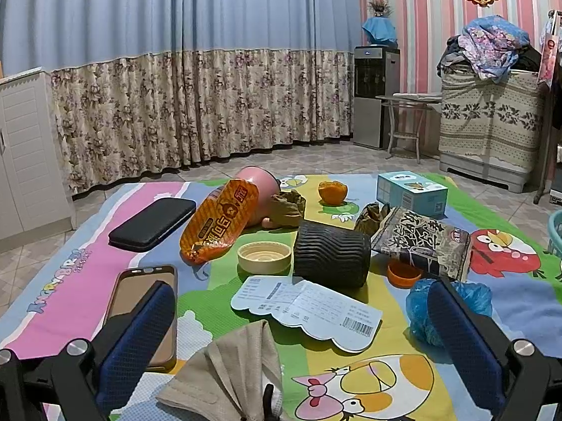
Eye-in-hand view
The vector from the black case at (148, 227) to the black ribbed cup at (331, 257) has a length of twenty-eight centimetres.
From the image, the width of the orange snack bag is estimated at six centimetres.
